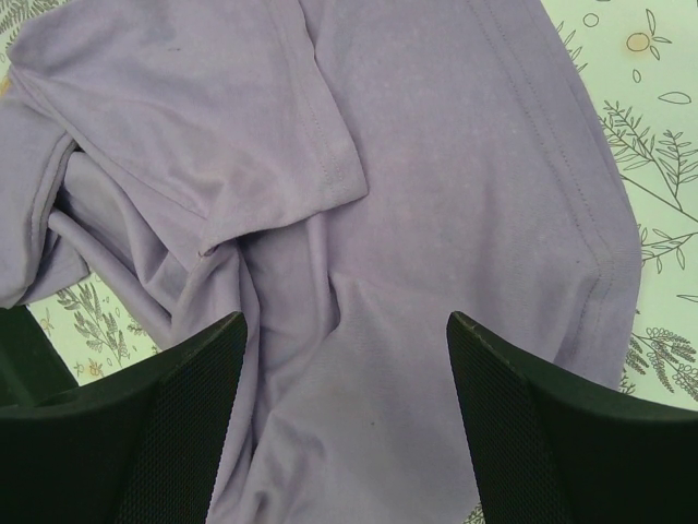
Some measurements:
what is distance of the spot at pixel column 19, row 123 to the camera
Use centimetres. 27.5 cm.
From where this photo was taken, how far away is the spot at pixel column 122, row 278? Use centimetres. 26.6 cm.
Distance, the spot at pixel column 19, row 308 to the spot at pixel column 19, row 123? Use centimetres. 15.3 cm.
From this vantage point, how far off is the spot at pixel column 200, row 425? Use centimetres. 10.6 cm.
